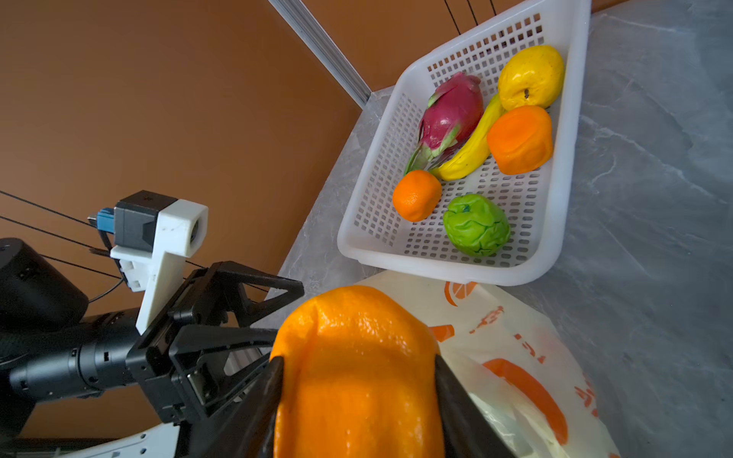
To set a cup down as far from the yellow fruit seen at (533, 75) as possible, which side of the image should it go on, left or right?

Left

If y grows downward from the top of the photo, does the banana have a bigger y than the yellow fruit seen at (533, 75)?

Yes

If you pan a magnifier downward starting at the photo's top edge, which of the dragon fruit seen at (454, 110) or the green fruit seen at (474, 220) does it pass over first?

The dragon fruit

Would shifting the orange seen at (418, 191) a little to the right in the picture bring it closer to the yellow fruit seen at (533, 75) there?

Yes

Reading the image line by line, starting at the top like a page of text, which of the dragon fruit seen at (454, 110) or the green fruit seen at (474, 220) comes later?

The green fruit

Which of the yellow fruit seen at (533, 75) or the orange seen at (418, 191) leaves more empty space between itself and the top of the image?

The orange

